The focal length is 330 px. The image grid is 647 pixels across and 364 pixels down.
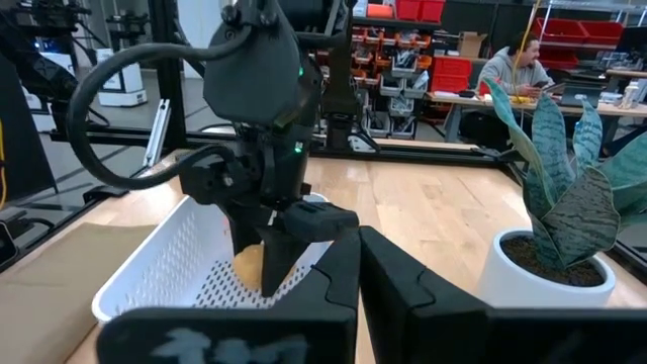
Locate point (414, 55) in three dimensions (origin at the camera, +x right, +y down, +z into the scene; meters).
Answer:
(0.530, -0.745, 1.904)

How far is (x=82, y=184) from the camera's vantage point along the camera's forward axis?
2.129m

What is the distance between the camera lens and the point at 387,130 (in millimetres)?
2100

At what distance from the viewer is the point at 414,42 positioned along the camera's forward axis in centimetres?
187.6

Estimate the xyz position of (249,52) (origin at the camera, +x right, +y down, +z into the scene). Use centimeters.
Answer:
(-4.5, -7.9, 19.7)

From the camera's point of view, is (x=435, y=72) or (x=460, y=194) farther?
(x=435, y=72)

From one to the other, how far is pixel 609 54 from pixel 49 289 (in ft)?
15.129

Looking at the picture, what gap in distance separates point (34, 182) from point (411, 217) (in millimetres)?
2354

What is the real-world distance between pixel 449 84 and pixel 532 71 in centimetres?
89.4

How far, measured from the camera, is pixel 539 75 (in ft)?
8.097

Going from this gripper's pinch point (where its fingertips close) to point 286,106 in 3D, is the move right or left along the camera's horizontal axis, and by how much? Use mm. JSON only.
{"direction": "left", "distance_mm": 33}

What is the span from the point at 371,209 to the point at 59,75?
0.630 metres

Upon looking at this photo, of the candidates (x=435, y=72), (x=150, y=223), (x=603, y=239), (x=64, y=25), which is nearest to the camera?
(x=603, y=239)

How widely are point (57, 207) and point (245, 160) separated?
7.094ft

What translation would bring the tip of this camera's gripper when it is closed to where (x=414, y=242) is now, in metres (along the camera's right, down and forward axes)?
(0.109, 0.060, 0.323)

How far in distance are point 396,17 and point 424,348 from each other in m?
2.083

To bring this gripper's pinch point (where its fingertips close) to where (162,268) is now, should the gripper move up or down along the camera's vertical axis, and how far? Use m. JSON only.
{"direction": "down", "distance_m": 0.056}

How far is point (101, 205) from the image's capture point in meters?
0.454

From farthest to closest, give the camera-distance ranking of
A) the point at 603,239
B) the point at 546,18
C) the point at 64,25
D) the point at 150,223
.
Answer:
the point at 546,18, the point at 64,25, the point at 150,223, the point at 603,239

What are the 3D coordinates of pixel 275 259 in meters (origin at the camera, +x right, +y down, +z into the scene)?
(-0.042, 0.066, 0.281)

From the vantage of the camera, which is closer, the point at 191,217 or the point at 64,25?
the point at 191,217

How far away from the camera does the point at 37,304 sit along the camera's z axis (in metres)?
0.282

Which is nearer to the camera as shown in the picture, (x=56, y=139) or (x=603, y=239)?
(x=603, y=239)

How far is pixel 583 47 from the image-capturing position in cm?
334.0

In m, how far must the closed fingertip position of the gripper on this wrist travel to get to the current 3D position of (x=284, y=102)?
0.117

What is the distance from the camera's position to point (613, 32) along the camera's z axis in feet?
10.849

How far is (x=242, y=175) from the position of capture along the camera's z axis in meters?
0.246
